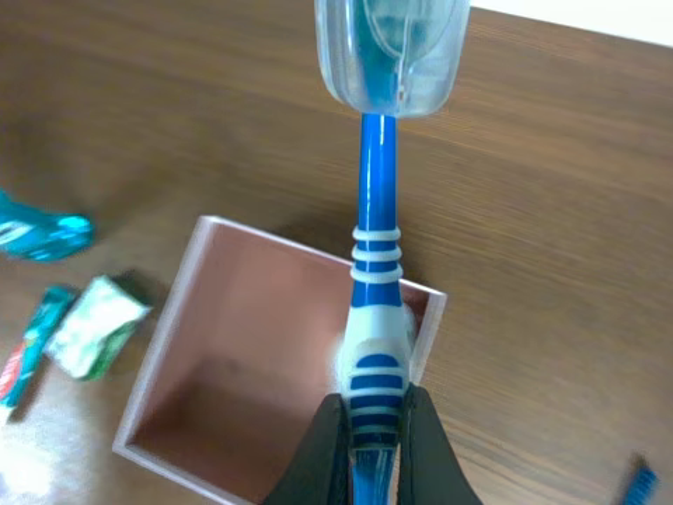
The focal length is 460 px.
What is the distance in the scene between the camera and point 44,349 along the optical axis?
0.48 meters

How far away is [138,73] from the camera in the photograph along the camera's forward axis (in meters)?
0.52

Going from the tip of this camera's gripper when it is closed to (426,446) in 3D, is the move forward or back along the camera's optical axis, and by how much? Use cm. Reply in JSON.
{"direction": "back", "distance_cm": 2.6}

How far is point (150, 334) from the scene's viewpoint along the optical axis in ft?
1.50

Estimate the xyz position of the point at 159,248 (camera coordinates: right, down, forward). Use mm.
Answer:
(-181, -4, 473)

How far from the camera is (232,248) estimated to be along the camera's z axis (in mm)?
424

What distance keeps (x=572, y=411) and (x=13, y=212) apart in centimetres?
50.9

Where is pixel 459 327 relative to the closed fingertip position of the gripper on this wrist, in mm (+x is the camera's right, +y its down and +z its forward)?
(106, 32, 308)

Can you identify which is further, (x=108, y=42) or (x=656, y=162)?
(x=108, y=42)

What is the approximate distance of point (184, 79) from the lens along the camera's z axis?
50.6cm

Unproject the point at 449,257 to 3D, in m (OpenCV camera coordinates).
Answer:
(0.104, 0.005, 0.415)

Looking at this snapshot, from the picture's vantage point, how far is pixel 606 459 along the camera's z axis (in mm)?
361

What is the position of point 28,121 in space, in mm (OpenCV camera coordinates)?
(-355, -152, 536)

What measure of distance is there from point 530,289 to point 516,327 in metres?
0.04

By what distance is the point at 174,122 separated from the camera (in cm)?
49.8

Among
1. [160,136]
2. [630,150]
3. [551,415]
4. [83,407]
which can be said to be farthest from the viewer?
[160,136]

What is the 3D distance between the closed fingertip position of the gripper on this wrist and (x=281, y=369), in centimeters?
34.4

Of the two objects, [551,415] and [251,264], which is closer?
[551,415]

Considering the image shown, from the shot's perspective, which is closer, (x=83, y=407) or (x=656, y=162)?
(x=656, y=162)

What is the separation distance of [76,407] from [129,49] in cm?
39.3

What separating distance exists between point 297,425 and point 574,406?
0.787 feet

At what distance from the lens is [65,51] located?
1.786 feet

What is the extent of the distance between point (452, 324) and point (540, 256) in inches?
3.95

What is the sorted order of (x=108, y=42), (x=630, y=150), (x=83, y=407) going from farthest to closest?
(x=108, y=42) → (x=83, y=407) → (x=630, y=150)

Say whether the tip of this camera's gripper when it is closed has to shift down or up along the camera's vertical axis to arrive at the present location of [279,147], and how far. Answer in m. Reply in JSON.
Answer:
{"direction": "up", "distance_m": 0.141}

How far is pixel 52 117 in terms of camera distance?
0.53 metres

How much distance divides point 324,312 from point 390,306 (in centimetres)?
34.9
